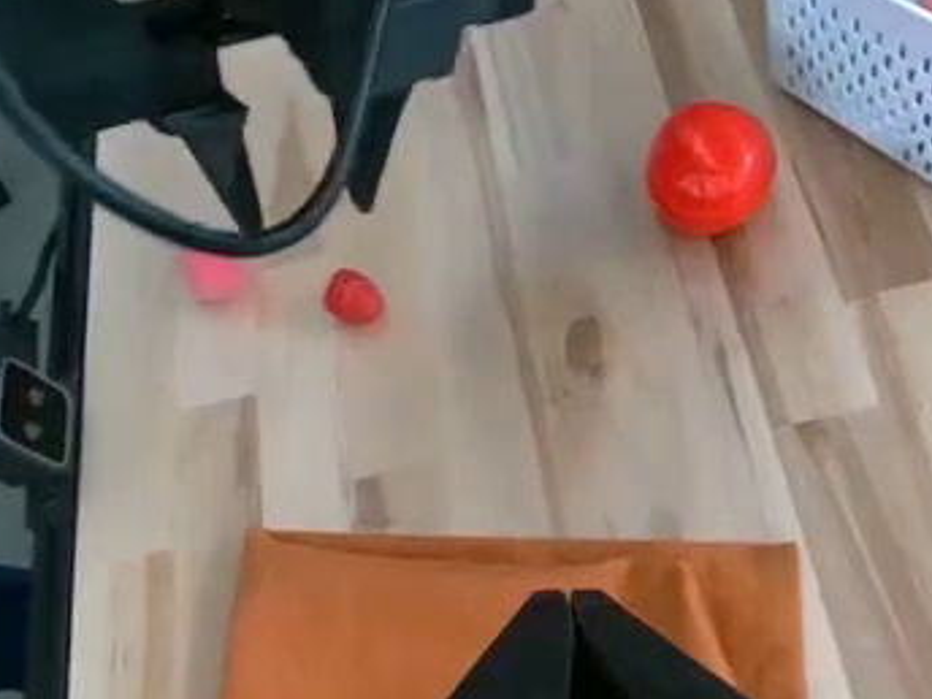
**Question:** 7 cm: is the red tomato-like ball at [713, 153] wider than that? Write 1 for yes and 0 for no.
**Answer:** 0

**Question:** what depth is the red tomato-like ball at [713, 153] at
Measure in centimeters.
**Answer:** 36.3

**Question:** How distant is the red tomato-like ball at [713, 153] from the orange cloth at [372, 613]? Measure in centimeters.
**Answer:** 23.5

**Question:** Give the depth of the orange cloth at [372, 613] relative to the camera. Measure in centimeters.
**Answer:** 35.0

